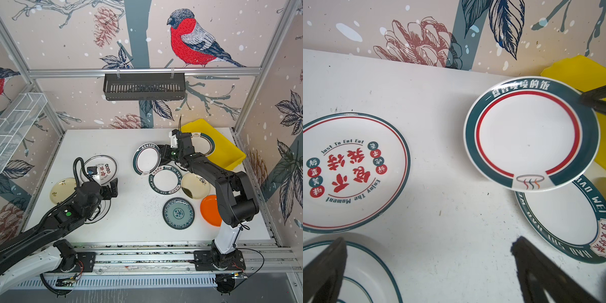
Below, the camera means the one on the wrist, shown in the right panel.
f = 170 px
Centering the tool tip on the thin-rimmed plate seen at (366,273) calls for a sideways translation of 7.2 centimeters left.
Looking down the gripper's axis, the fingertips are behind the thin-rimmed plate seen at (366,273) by 5.6 centimeters.
